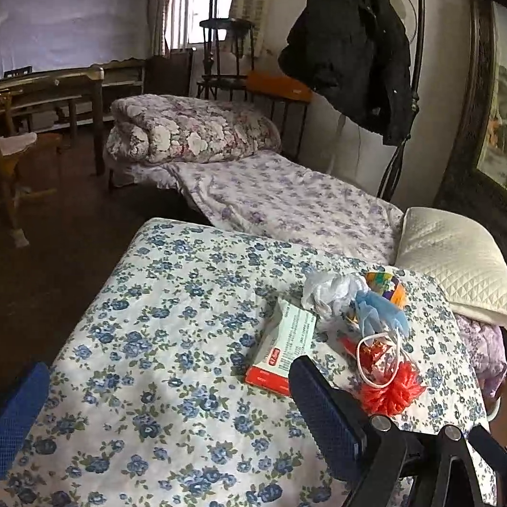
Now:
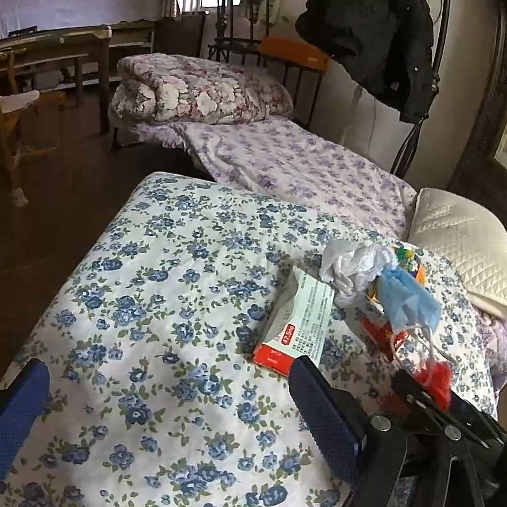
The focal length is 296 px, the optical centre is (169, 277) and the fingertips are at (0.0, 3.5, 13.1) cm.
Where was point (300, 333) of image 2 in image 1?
[284, 355]
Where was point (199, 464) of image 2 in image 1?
[203, 468]
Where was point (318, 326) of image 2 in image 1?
[301, 348]
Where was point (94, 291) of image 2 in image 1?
[106, 328]
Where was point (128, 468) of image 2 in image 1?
[143, 474]
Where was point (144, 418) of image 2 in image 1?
[155, 433]
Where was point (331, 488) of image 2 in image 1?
[322, 485]
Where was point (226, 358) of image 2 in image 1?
[222, 380]
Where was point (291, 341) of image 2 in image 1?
[277, 362]
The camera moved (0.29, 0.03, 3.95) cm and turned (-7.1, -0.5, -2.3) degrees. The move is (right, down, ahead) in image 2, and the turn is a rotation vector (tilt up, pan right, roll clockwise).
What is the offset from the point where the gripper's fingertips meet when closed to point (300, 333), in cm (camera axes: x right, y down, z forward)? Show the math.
Same point in image 1: (284, 355)
Lens distortion: large, but it has little effect on this depth
Corrected for the turn = (284, 355) rotated by (7.1, 0.5, 2.3) degrees = (282, 321)
Shift in x = 282 − 300 = -18 px
Pixels from centre = 282 − 169 = 113 px
Depth = (focal length × move right − pixels from centre × move ahead) ÷ shift = (296 × 0.29 − 113 × 3.95) ÷ (-18) = (85.84 − 446.35) ÷ (-18) = -360.51 ÷ (-18) = 20.0 cm
Right of the camera ≈ 9.6 cm
Down from the camera ≈ 4.1 cm
From the fingertips = (right, down, depth) − fingertips = (9.6, 4.1, 20.0) − (0.0, 3.5, 13.1) = (9.6, 0.6, 6.9) cm
Between the fingers? no
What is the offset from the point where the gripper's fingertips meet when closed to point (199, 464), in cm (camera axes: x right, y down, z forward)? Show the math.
Same point in image 1: (203, 468)
Lens distortion: too large to triangulate
Estimated depth ≈ 15.2 cm
Right of the camera ≈ 1.8 cm
Down from the camera ≈ 11.2 cm
From the fingertips = (right, down, depth) − fingertips = (1.8, 11.2, 15.2) − (0.0, 3.5, 13.1) = (1.8, 7.7, 2.1) cm
Between the fingers? no
